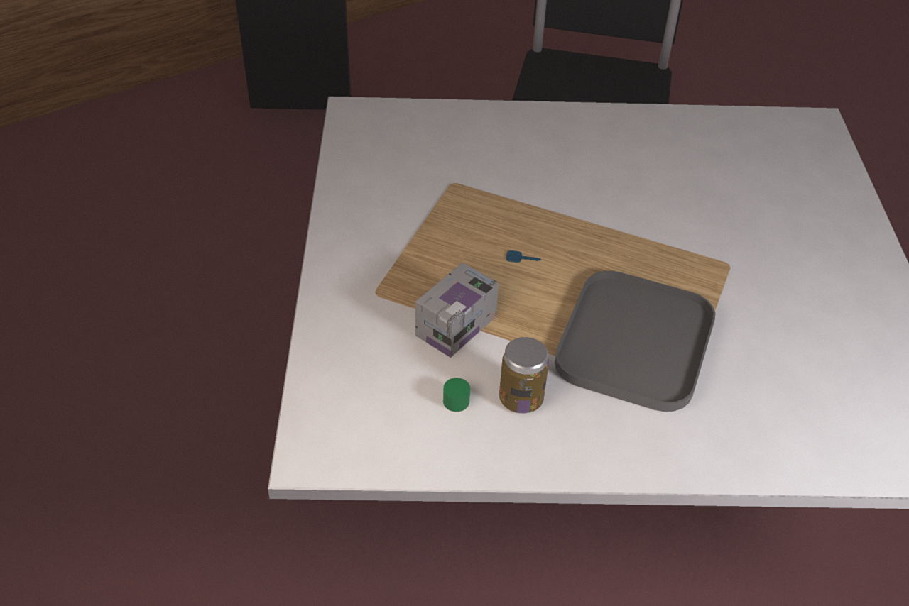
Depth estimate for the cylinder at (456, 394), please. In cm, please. 149 cm
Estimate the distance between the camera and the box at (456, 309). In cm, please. 155 cm
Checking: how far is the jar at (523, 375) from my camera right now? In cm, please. 145 cm
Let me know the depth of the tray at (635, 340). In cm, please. 161 cm
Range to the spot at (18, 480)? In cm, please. 251 cm
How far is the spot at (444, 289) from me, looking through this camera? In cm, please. 158 cm
